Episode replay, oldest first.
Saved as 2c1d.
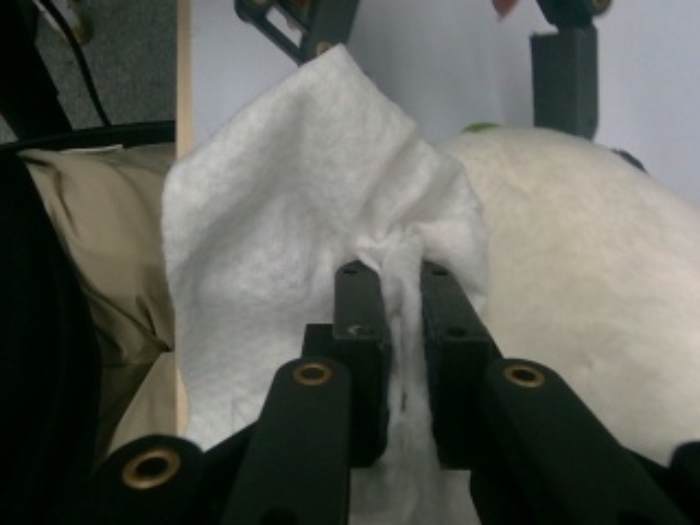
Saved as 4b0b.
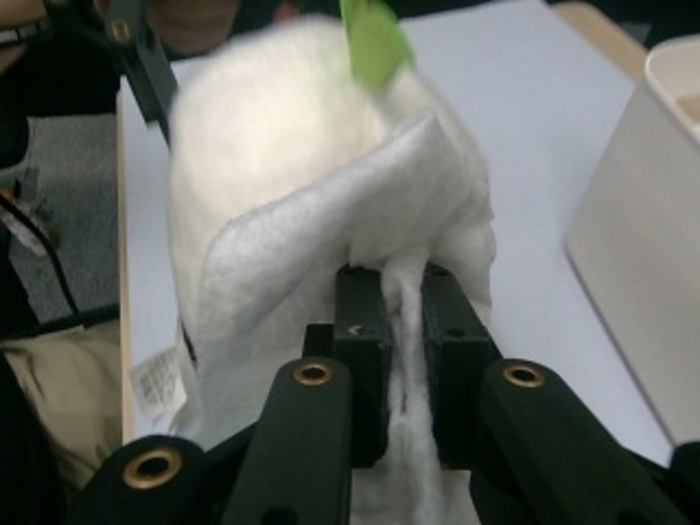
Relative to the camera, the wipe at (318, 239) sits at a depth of 9 cm.
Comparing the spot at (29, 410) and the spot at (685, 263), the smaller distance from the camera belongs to the spot at (685, 263).
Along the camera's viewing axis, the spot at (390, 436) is 8 cm out.
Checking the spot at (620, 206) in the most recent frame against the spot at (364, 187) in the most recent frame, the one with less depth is the spot at (364, 187) in the most recent frame.
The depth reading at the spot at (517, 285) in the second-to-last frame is 12 cm.
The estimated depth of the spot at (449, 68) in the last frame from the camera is 51 cm.
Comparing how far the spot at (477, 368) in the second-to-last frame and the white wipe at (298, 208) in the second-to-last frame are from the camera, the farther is the white wipe at (298, 208) in the second-to-last frame.
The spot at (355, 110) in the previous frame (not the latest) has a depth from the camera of 10 cm.
